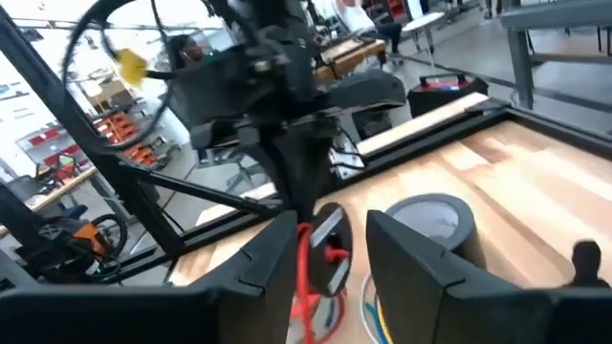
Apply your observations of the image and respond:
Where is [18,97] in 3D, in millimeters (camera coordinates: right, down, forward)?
(-3328, -827, 3551)

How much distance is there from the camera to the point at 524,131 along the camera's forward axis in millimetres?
518

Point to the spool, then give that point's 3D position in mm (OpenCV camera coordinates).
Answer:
[324,250], at (13, 55, 206)

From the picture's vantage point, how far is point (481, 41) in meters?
3.822

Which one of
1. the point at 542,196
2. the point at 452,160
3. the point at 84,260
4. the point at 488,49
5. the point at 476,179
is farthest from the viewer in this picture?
the point at 488,49

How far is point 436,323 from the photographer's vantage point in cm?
6.3

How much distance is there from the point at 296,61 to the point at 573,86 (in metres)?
2.632

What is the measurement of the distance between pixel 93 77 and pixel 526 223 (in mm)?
5310

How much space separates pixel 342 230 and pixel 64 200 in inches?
154.90

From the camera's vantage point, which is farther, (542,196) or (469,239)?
(542,196)

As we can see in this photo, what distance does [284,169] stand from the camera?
9.60 inches

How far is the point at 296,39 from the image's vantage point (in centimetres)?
22.9

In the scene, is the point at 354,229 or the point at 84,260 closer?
the point at 354,229

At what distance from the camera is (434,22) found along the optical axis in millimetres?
2829

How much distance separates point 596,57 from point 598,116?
522 mm

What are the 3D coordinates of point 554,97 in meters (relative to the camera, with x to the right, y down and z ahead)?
(1.662, -0.474, 2.029)

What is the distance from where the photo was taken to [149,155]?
484.7 cm

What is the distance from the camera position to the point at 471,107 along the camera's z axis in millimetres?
632
